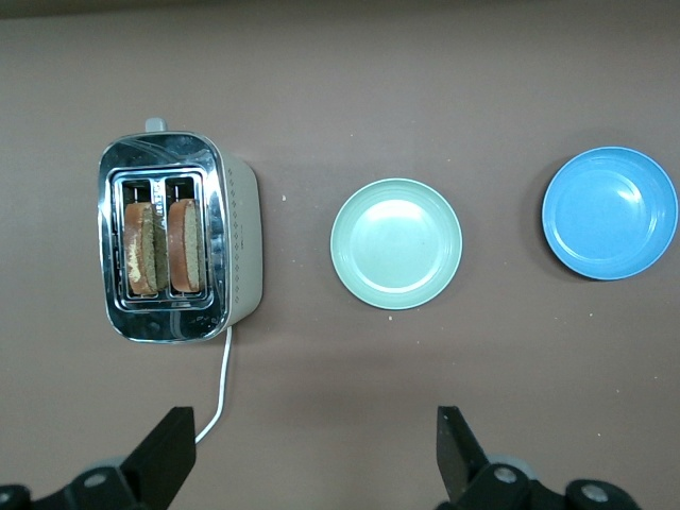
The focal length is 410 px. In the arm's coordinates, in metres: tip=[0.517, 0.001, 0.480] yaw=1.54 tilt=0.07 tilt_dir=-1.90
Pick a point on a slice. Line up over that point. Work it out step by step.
Slice: pixel (185, 239)
Going straight down, the gripper lands at: (357, 278)
Offset right in the image ≈ -0.176 m
Offset up in the image ≈ 0.069 m
Image right, in the arm's axes = (cos(yaw), sin(yaw)) = (cos(1.54), sin(1.54)) = (0.031, 1.000)
Image up, in the arm's axes = (-sin(yaw), cos(yaw)) = (-1.000, 0.031)
Move = offset right * image right + offset up * image up = -0.176 * (0.031, 1.000) + 0.069 * (-1.000, 0.031) = (-0.074, -0.174) m
Target = tip + move = (0.517, 0.001) + (-0.074, -0.174) = (0.443, -0.173) m
Distance to move = sqrt((-0.074)^2 + (-0.174)^2) = 0.189 m
Lined up already (within 0.02 m)? 0.189 >= 0.02, so no
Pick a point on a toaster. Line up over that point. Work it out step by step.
Toaster: pixel (159, 167)
Going straight down, the gripper lands at: (357, 278)
Offset right in the image ≈ -0.218 m
Offset up in the image ≈ 0.152 m
Image right, in the arm's axes = (cos(yaw), sin(yaw)) = (cos(1.54), sin(1.54)) = (0.031, 1.000)
Image up, in the arm's axes = (-sin(yaw), cos(yaw)) = (-1.000, 0.031)
Move = offset right * image right + offset up * image up = -0.218 * (0.031, 1.000) + 0.152 * (-1.000, 0.031) = (-0.159, -0.213) m
Target = tip + move = (0.517, 0.001) + (-0.159, -0.213) = (0.358, -0.212) m
Distance to move = sqrt((-0.159)^2 + (-0.213)^2) = 0.266 m
Lined up already (within 0.02 m)? 0.266 >= 0.02, so no
